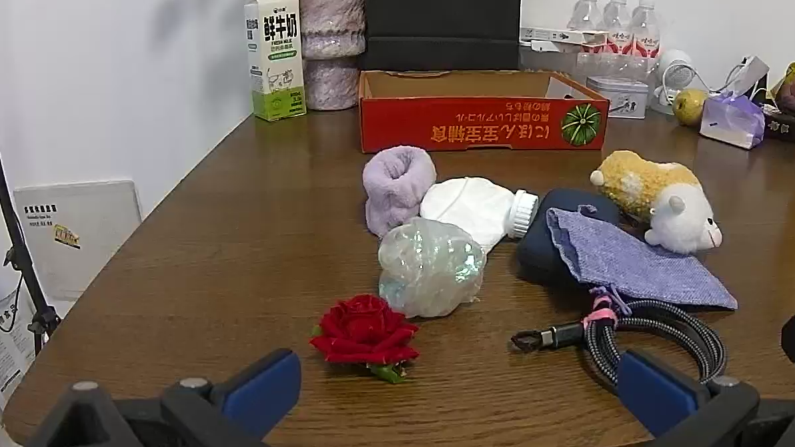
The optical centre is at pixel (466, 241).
Q1. What are the camera-frame x, y, z coordinates of the red fabric rose, in m? The axes are x right, y down, z forward.
A1. [-0.053, 0.053, 0.262]

